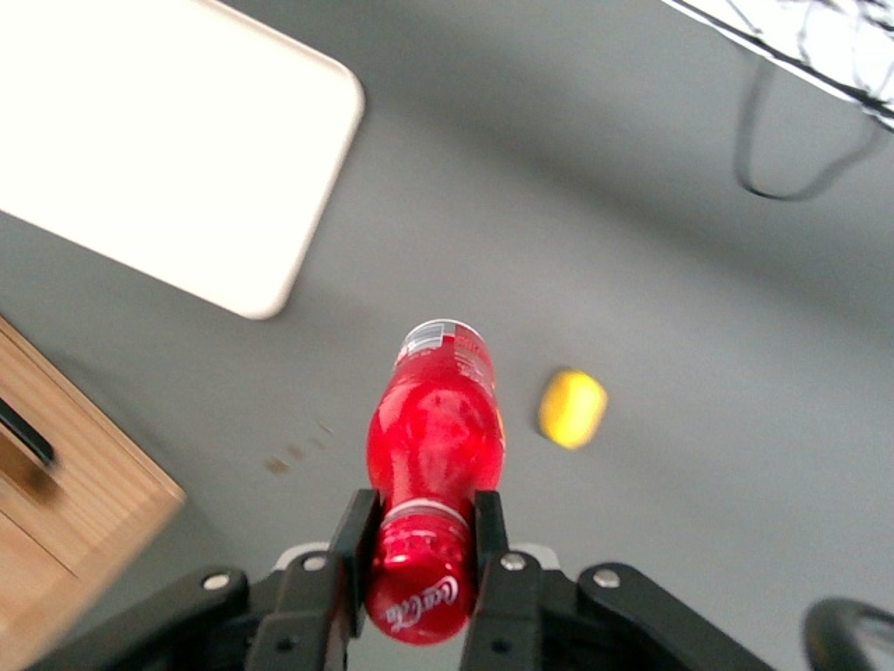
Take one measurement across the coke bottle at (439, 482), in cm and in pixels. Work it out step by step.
Real size: about 3.8 cm
Edges: (370, 482), (497, 482)
Size in pixels = 497 - 370 = 127 px
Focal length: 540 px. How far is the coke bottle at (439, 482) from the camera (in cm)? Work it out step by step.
Depth = focal length * real size / size in pixels = 540 * 3.8 / 127 = 16.2 cm
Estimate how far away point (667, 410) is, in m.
0.607
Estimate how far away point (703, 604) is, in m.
0.664
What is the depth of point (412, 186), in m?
0.545
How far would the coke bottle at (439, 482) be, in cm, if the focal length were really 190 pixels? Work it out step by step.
Depth = focal length * real size / size in pixels = 190 * 3.8 / 127 = 5.7 cm
